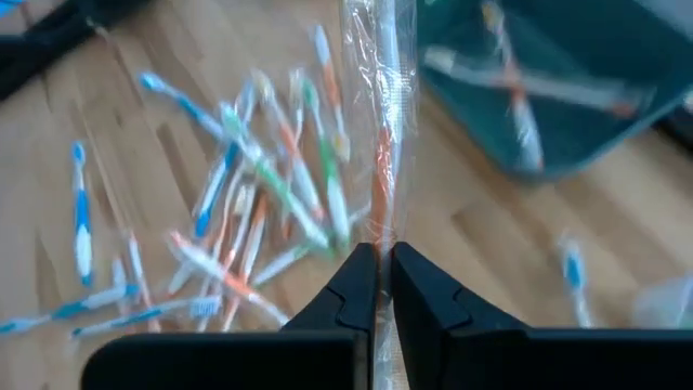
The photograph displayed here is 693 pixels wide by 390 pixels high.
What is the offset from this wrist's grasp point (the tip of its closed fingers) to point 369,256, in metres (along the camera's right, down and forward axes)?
(-0.006, -0.002, -0.017)

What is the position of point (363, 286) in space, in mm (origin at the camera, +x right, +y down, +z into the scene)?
(2, 19, 74)

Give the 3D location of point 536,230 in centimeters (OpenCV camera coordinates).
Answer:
(15.4, 3.0, 29.2)

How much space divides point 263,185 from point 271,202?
0.71 inches

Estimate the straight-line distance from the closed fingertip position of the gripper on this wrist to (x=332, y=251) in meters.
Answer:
0.220

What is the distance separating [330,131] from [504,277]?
21.2 cm

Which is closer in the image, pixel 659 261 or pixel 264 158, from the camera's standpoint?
pixel 659 261

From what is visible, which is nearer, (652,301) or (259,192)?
(652,301)

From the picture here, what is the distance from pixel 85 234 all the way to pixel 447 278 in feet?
1.527

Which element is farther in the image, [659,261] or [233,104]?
[233,104]

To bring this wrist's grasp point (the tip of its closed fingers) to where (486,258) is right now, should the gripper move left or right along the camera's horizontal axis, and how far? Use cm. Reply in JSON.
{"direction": "right", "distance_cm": 10.3}

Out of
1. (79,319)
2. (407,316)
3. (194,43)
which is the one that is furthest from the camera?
(194,43)

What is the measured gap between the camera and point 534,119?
0.307 metres

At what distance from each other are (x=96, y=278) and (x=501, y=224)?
429 millimetres

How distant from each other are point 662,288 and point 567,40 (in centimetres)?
21.7

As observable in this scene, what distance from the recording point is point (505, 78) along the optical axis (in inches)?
12.27

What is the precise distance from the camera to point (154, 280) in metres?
0.367

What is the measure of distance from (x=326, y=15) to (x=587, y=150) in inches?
12.26

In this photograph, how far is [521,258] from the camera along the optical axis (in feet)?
0.949

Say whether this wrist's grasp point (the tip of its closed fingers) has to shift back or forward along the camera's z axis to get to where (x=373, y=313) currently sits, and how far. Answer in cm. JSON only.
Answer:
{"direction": "back", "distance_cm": 4.4}

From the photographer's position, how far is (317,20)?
41.3cm

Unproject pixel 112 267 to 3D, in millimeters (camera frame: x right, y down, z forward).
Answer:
(-268, 80, 385)

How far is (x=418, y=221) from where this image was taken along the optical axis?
319 mm

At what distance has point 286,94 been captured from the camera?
0.391m

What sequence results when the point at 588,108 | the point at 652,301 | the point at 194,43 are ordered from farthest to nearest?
1. the point at 194,43
2. the point at 588,108
3. the point at 652,301

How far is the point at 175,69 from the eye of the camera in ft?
1.473

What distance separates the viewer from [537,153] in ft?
0.966
